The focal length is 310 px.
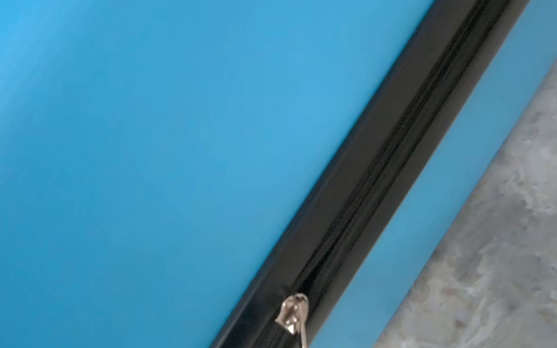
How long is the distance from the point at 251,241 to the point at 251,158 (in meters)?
0.02

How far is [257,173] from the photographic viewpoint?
0.240 feet

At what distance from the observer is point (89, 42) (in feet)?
0.17

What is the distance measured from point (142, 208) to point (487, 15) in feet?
0.36

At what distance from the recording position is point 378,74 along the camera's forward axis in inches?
3.30

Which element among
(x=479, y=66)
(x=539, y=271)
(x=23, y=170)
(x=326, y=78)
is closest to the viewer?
(x=23, y=170)

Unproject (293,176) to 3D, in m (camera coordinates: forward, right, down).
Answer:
(0.080, 0.004, 0.001)

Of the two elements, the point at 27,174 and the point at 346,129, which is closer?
the point at 27,174

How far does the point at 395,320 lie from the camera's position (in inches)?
7.25

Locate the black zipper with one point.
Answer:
(393,188)

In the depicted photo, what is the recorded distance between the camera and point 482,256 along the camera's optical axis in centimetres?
16.9

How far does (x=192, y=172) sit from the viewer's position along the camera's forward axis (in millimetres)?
64

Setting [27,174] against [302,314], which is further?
[302,314]

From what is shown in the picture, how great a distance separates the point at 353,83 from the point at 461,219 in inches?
5.93

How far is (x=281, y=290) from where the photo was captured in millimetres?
91

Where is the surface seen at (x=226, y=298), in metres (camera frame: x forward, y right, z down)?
(0.085, -0.014, 0.033)

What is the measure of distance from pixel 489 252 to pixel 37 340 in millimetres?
200

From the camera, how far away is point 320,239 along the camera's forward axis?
9.1cm
